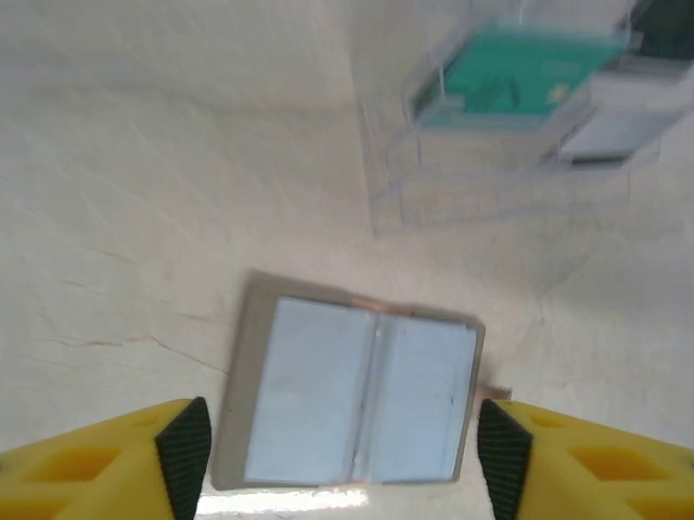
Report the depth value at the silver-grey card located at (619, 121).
around 0.237 metres

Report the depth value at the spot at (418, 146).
around 0.266 metres

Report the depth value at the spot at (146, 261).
around 0.201 metres

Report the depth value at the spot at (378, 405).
around 0.240 metres

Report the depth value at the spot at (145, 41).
around 0.202 metres

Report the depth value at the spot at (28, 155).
around 0.182 metres

